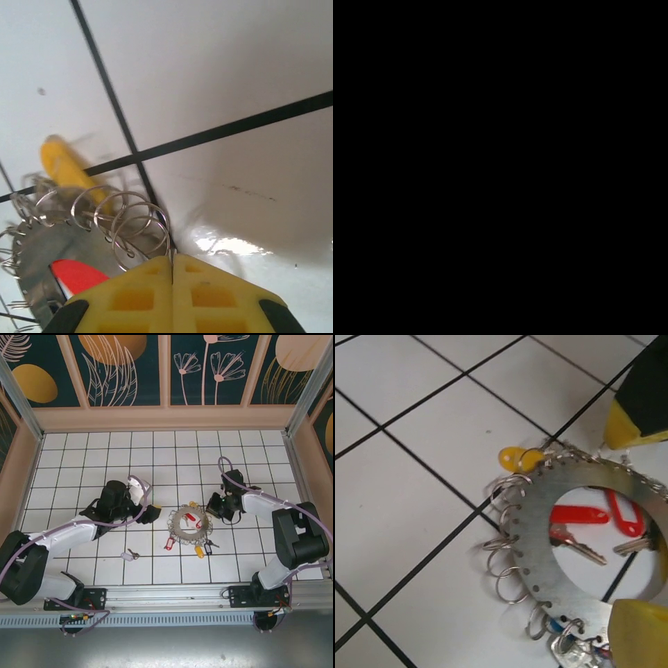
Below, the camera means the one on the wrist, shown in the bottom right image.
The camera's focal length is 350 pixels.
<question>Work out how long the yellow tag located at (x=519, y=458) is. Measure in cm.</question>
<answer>3.5 cm</answer>
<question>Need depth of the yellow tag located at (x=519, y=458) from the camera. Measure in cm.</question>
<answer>27.7 cm</answer>
